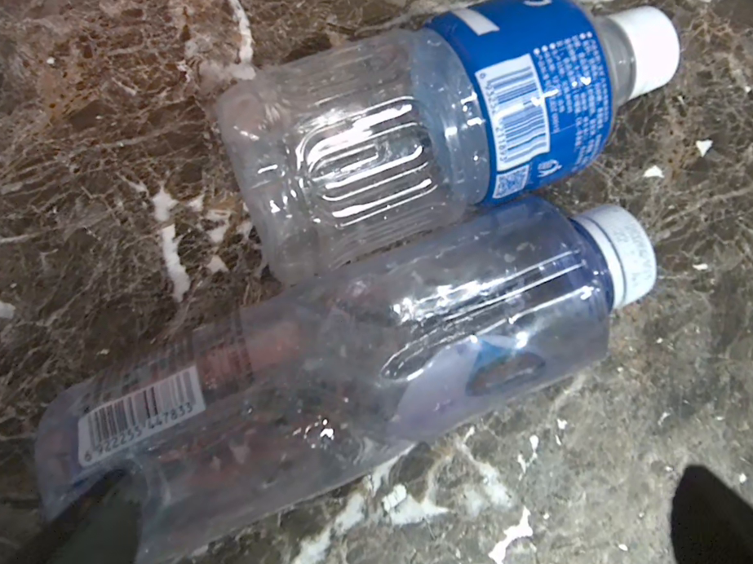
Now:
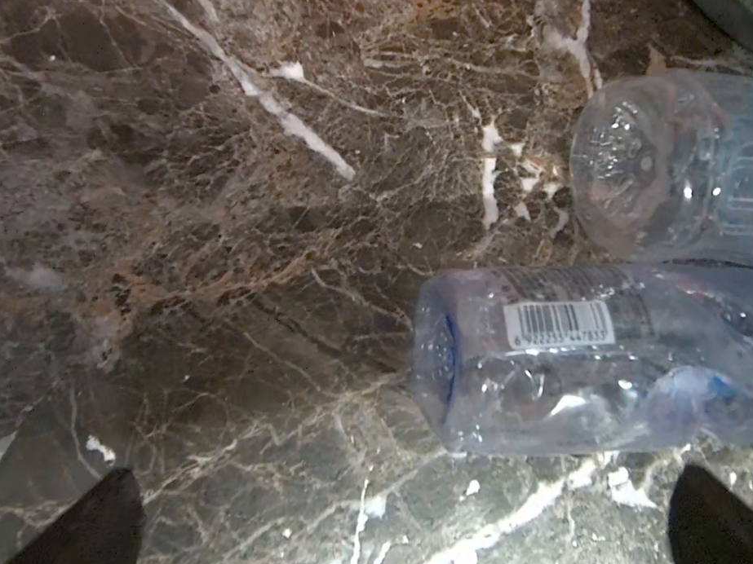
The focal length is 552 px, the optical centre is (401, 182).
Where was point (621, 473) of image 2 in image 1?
[397, 491]
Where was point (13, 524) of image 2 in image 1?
out of view
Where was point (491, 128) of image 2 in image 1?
[162, 195]
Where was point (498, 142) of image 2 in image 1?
[173, 206]
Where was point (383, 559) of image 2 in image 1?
out of view
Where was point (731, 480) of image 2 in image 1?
[531, 444]
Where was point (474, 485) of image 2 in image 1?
out of view
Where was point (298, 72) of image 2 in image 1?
out of view
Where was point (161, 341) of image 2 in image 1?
out of view
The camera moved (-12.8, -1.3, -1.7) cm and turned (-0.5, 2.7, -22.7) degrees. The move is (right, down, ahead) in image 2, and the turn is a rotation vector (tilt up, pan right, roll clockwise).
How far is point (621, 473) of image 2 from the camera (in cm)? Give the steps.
In image 1: (397, 491)
Lens distortion: small, but non-square pixels can throw off triangulation
Depth by eye ≈ 20.3 cm
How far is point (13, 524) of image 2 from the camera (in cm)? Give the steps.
In image 1: out of view, so can't triangulate
Depth by eye ≈ 15.0 cm
